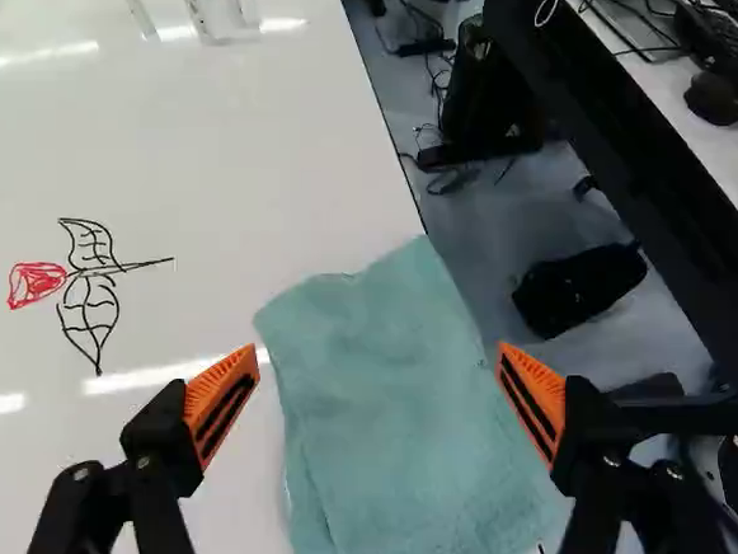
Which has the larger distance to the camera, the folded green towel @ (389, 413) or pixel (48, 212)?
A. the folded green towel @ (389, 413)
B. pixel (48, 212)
B
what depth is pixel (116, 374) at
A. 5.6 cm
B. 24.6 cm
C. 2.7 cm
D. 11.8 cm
B
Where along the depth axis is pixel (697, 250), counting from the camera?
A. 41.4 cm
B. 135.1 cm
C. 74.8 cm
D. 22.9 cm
A
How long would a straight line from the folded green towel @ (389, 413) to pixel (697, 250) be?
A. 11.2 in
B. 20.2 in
B
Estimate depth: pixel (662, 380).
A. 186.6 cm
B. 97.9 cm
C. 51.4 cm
B
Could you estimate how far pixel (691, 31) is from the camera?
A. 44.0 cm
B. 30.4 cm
A
